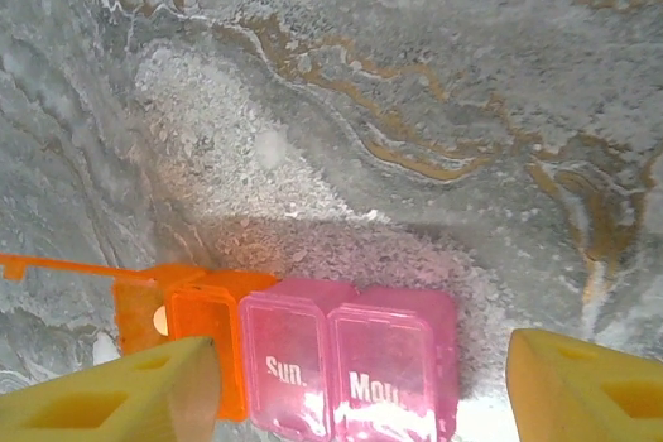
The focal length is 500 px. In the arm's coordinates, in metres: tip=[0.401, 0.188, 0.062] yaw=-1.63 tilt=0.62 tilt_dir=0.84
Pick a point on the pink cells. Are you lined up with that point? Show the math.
Pink cells: at (388, 384)
Going straight down, the gripper lands at: (416, 312)
Gap right in the picture ≈ -0.006 m
Gap up in the picture ≈ -0.017 m
Picture right, in the arm's axes = (cos(yaw), sin(yaw)) = (cos(-1.63), sin(-1.63)) = (-0.059, -0.998)
Picture up, in the arm's axes = (-sin(yaw), cos(yaw)) = (0.998, -0.059)
Move = gap right · picture right + gap up · picture up = -0.006 · (-0.059, -0.998) + (-0.017) · (0.998, -0.059) = (-0.017, 0.007) m
New position = tip + move = (0.401, 0.188) + (-0.017, 0.007) = (0.384, 0.195) m
Length of the move = √((-0.017)² + 0.007²) = 0.018 m
Lined up (within 0.02 m)? 0.018 < 0.02, so yes
